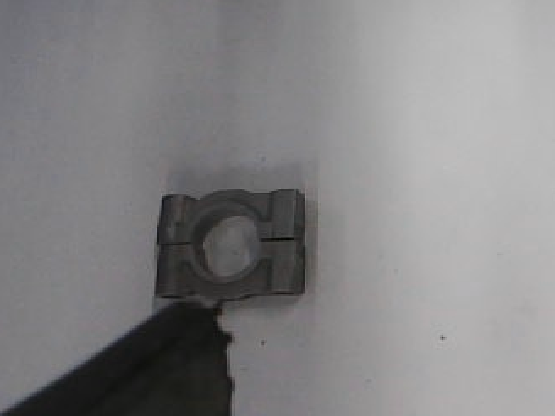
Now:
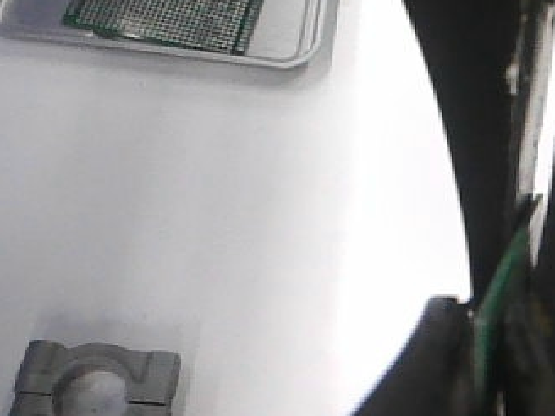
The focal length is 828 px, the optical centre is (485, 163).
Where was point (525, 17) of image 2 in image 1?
moved
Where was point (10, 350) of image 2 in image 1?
[148, 209]
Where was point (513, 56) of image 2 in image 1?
moved
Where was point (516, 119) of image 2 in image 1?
moved
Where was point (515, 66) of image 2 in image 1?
moved
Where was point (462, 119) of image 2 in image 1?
moved
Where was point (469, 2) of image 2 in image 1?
moved
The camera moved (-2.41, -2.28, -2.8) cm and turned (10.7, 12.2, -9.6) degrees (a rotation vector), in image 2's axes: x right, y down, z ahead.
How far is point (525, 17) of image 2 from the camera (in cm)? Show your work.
Match in image 1: it moved, so can't triangulate
Depth: about 12.6 cm
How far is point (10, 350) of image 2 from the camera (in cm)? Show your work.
Match in image 1: (148, 209)
Lens distortion: too large to triangulate
Depth: about 30.8 cm
